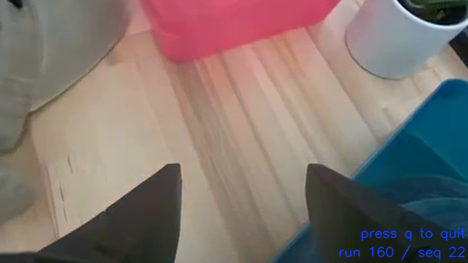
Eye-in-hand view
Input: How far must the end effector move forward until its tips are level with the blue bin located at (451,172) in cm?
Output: The blue bin located at (451,172) is 16.7 centimeters ahead.
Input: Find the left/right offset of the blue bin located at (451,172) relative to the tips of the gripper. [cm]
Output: From here, 18.4 centimeters to the right.
